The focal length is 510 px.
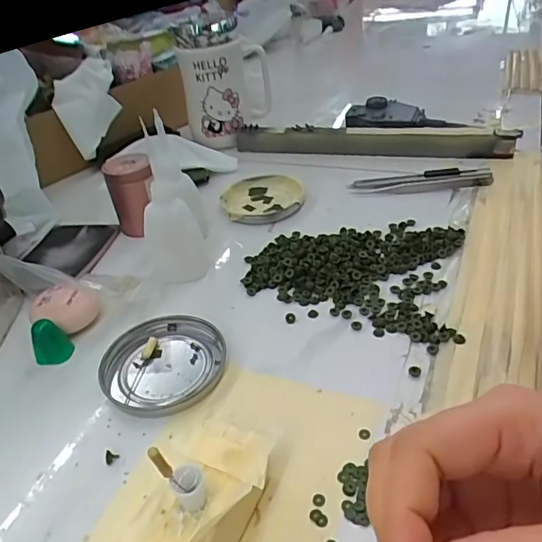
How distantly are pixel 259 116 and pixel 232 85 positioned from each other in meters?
0.064

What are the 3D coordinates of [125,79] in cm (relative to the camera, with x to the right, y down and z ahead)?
(-17.7, -23.4, 62.0)

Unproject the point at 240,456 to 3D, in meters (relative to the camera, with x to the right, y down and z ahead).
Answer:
(-0.014, 0.085, 0.233)

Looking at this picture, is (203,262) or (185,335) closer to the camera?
(185,335)

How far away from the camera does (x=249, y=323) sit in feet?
1.173

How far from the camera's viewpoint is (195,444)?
0.243m

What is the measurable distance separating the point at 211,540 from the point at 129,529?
35mm

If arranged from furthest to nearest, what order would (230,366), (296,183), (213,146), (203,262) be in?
(213,146)
(296,183)
(203,262)
(230,366)

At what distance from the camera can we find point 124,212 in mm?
461

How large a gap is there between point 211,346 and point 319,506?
0.429ft

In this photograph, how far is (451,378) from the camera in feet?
0.973

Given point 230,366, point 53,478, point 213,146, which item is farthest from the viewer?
point 213,146

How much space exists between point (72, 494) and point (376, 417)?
0.167 meters

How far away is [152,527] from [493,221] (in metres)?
0.332

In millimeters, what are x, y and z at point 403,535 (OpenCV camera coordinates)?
(39, 78, 149)

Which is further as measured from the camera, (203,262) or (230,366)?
(203,262)

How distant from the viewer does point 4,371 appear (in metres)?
0.347

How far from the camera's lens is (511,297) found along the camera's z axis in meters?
0.335

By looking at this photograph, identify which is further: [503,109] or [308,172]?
[503,109]

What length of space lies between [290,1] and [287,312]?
0.950 metres

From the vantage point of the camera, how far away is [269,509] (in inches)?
9.74

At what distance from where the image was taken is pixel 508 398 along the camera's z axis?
0.561 feet

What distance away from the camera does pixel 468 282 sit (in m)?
0.354
